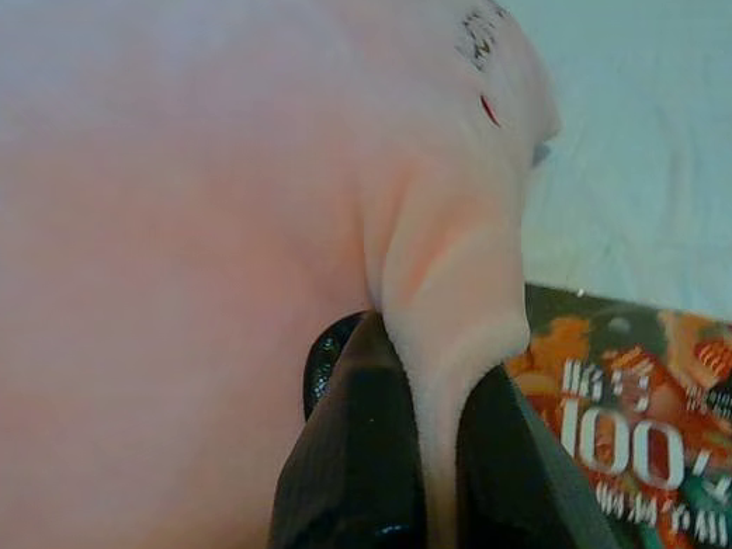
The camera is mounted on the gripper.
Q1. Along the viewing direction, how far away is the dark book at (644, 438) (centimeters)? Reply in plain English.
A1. Maybe 17.7 cm.

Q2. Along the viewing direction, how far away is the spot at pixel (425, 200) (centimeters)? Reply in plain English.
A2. Maybe 9.9 cm.

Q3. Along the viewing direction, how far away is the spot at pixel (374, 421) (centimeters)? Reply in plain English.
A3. Maybe 6.1 cm.

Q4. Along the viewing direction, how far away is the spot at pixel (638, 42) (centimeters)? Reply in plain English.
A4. Maybe 35.4 cm.

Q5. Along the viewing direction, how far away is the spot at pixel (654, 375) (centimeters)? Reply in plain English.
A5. Maybe 19.0 cm.

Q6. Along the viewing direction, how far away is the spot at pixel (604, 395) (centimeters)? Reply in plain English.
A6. Maybe 18.7 cm.

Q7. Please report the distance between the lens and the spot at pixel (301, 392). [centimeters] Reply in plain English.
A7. Roughly 10.1 cm from the viewpoint.

